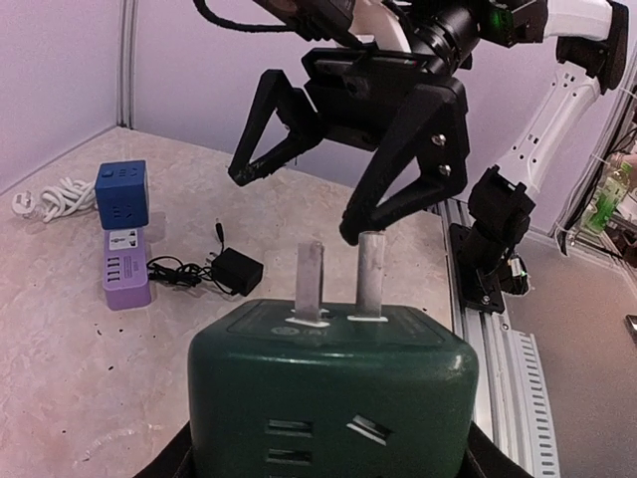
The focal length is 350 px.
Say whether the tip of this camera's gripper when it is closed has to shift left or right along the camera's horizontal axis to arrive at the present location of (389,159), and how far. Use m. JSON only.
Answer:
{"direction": "right", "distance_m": 0.030}

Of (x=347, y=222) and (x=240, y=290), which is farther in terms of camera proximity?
(x=240, y=290)

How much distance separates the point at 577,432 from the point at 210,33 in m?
0.877

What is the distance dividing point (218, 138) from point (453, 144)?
661 mm

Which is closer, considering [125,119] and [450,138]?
[450,138]

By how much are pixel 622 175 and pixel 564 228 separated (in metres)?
0.288

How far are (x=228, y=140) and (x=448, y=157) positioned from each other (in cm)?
64.2

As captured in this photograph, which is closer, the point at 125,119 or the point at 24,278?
the point at 24,278

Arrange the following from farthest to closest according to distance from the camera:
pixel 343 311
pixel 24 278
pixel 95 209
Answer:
pixel 95 209 → pixel 24 278 → pixel 343 311

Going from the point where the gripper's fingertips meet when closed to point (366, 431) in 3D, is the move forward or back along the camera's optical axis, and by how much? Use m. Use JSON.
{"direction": "back", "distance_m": 0.040}

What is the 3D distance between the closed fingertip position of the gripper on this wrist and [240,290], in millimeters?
294

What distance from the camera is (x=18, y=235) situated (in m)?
0.354

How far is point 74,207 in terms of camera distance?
1.319 ft

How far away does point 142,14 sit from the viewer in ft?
1.922

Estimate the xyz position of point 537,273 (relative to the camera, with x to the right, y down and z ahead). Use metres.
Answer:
(0.386, 0.059, 0.538)

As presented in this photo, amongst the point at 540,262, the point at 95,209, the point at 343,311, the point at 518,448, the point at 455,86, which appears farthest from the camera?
the point at 540,262

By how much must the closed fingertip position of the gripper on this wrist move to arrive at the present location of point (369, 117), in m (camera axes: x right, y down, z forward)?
(0.029, -0.125, 0.109)

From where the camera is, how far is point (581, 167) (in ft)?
1.896

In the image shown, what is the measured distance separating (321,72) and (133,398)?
0.296 m

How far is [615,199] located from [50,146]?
4.332 ft

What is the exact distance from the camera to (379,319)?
7.8cm

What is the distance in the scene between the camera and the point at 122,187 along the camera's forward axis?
0.342 metres

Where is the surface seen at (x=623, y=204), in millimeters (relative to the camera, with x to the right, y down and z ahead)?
(1100, -127, 934)

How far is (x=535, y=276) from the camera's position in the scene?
0.526 metres

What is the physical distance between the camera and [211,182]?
55.0 centimetres

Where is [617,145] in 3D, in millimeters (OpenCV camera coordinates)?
(588, -185, 501)

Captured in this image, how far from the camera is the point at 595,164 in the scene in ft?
1.795
